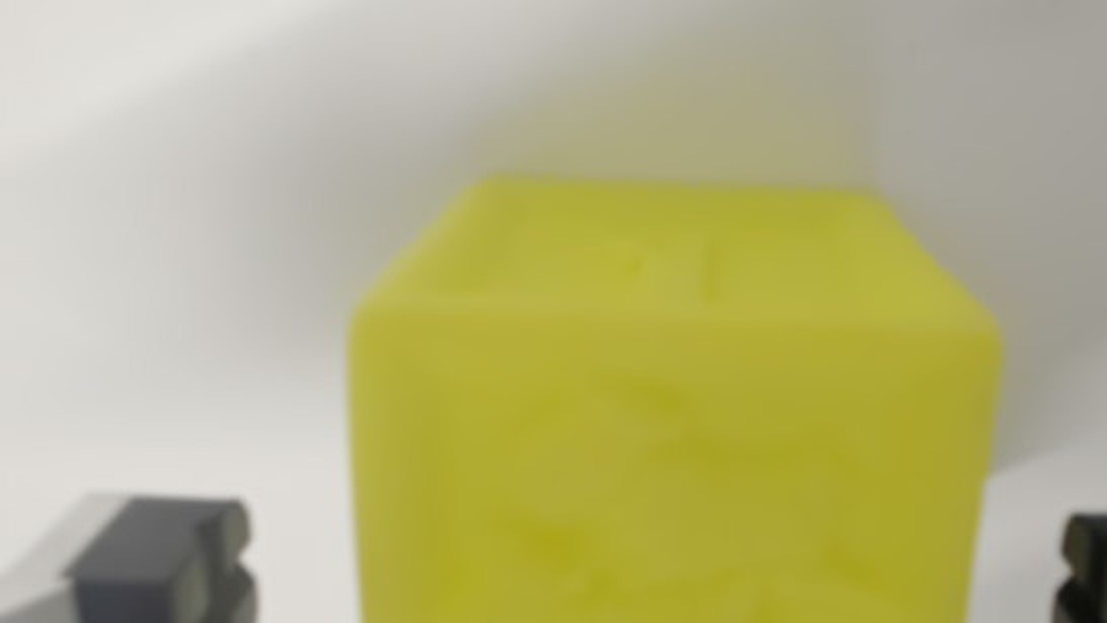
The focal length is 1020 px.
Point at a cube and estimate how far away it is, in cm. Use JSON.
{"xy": [674, 423], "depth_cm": 8.9}
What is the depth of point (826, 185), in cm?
13.5
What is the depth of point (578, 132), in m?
0.13
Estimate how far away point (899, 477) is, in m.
0.09
